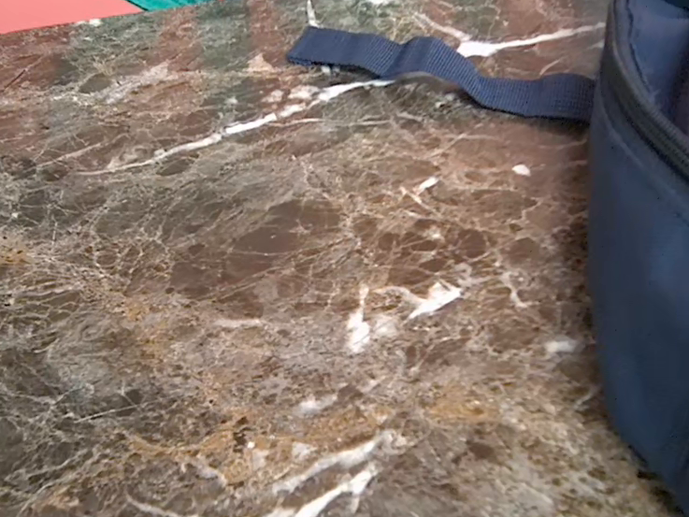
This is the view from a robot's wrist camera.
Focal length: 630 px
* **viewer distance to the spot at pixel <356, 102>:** 30 centimetres
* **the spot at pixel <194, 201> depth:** 26 centimetres
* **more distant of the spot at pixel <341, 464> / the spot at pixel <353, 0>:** the spot at pixel <353, 0>
